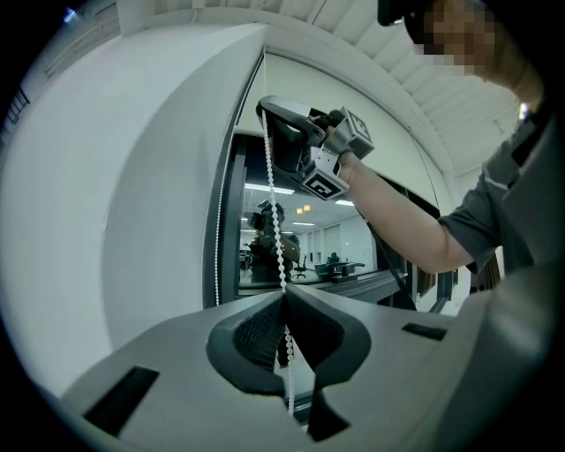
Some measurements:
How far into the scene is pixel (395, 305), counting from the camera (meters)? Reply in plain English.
0.577 metres, roughly.
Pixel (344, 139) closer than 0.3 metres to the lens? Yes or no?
yes
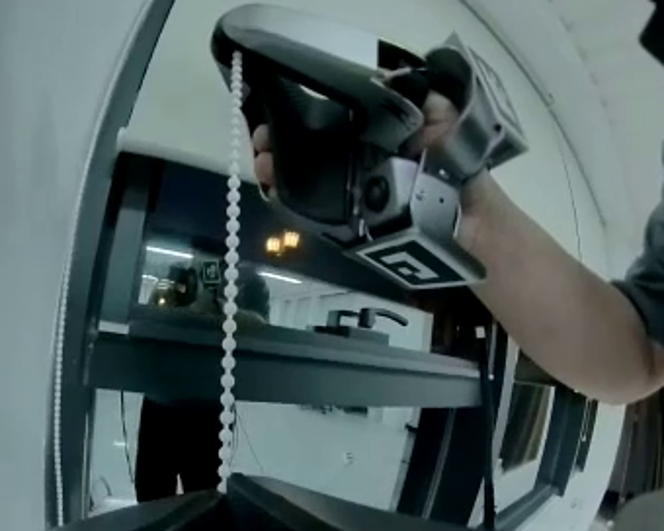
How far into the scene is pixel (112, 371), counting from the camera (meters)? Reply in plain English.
0.235 metres, roughly.
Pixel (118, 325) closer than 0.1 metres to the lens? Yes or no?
no
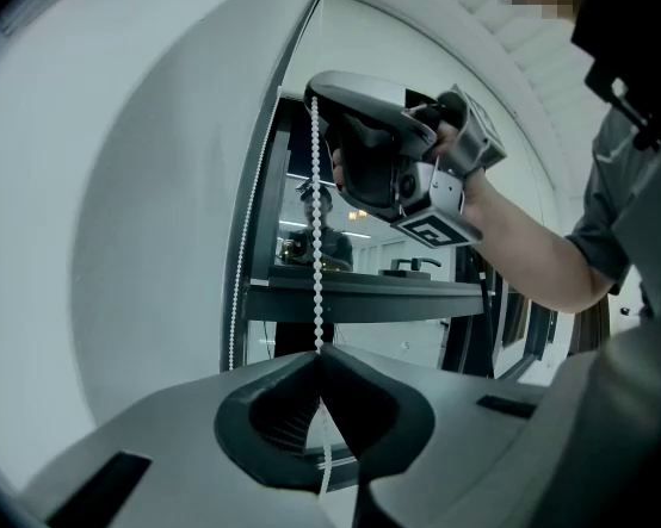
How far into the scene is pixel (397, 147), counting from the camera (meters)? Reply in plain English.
0.145 metres, roughly.
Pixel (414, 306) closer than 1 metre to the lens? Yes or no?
yes
